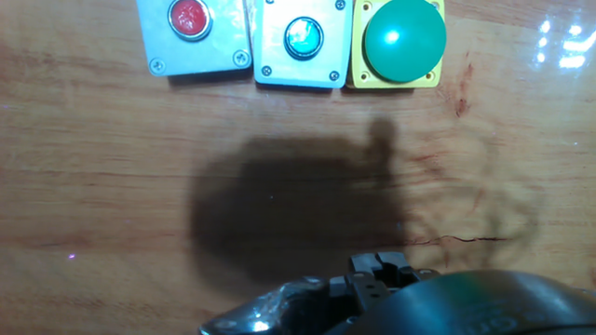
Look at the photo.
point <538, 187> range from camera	442 mm.
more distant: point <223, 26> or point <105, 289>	Point <105, 289>.
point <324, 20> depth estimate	330 mm.
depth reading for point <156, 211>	419 mm.
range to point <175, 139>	410 mm.
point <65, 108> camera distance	399 mm.
